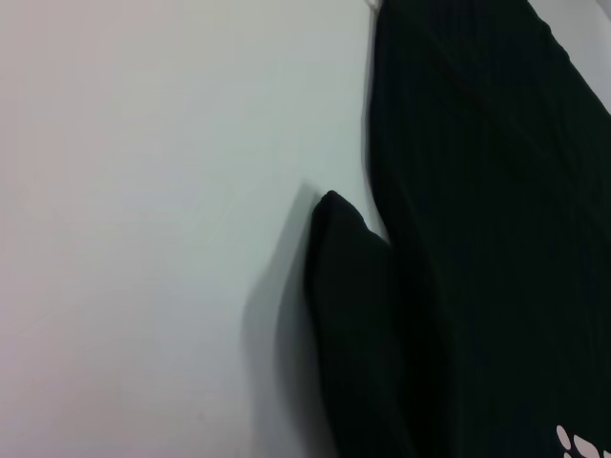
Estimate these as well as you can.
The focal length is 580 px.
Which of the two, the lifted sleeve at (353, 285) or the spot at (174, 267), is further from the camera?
That's the lifted sleeve at (353, 285).
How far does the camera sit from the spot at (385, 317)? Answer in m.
The camera is 0.248 m from the spot at (385, 317).
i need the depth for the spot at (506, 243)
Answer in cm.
That's 36.1 cm.
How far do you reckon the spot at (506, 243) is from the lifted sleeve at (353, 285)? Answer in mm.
About 163 mm.
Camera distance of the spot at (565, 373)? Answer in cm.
About 35.2 cm.
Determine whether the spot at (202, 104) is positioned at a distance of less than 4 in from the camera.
No.
